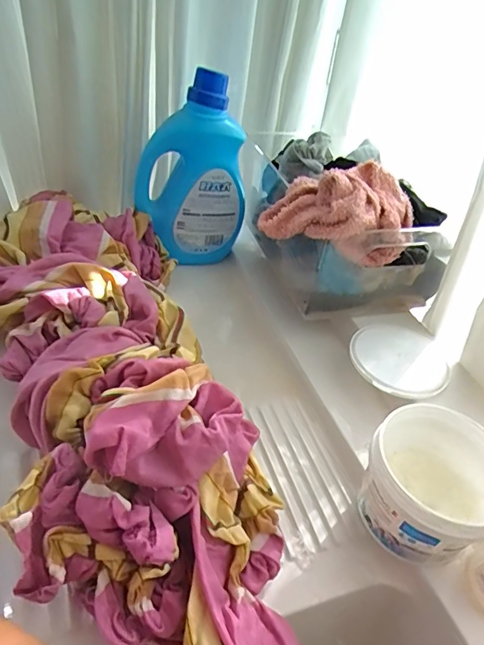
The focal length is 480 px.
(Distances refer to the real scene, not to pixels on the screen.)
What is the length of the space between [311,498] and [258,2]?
27.79 inches

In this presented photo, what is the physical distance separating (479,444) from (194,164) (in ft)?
1.75

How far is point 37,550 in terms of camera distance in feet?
1.21

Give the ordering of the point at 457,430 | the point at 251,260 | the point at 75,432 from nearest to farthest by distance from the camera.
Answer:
1. the point at 75,432
2. the point at 457,430
3. the point at 251,260

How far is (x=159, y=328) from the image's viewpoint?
0.55 m

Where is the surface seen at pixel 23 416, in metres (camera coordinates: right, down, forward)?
(-0.208, 0.089, 0.452)

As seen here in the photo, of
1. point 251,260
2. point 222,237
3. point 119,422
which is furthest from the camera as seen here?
point 251,260

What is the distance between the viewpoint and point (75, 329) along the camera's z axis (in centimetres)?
52.7

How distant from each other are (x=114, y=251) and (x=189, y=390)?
12.69 inches

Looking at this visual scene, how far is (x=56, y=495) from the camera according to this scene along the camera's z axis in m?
0.37

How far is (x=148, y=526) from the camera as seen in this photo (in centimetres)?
36.4

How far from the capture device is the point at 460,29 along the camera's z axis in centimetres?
77.5

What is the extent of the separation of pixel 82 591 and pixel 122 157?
647 millimetres

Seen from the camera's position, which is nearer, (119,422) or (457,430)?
(119,422)

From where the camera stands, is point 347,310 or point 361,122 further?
point 361,122

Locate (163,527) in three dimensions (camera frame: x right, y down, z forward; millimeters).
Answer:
(-60, 158, 366)

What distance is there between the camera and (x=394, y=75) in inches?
31.29

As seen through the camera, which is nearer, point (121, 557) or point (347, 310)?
point (121, 557)

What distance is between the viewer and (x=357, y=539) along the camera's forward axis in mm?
481

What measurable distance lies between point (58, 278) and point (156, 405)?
266mm

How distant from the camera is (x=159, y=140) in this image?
699 millimetres

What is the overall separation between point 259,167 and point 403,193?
0.25 m

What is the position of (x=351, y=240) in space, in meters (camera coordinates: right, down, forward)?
(0.131, -0.098, 0.569)
